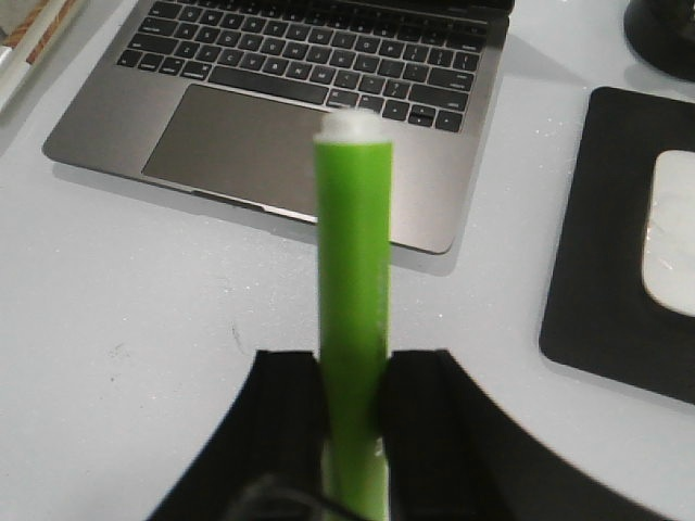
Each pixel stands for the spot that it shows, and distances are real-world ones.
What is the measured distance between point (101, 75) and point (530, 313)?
36.0cm

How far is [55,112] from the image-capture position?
1.381 feet

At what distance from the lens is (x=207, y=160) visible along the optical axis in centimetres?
37.5

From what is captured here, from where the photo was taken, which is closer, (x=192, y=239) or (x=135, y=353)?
(x=135, y=353)

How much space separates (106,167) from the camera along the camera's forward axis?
380 millimetres

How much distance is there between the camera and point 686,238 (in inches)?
12.05

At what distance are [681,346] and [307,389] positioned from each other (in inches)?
11.11

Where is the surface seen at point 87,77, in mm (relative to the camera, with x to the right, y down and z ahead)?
(-207, -137, 435)

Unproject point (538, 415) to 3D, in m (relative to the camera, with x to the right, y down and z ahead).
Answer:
(0.106, 0.091, 0.295)

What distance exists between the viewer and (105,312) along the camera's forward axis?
1.122 feet

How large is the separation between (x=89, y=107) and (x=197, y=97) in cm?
8.2

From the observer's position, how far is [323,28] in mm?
421

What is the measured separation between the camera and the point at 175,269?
0.351m

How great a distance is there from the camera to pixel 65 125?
0.400m

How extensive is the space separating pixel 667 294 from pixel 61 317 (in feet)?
1.189

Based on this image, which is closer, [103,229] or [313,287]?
[313,287]

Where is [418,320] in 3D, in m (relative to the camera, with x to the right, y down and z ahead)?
(0.045, 0.044, 0.323)

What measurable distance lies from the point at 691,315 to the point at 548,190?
0.110 metres

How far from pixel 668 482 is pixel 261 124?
327 mm

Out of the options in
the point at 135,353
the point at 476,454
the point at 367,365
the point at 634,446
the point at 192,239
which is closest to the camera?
the point at 476,454

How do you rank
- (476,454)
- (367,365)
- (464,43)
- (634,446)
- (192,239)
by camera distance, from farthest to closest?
(464,43) → (192,239) → (634,446) → (367,365) → (476,454)

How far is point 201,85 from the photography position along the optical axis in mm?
406

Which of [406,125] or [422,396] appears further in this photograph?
[406,125]
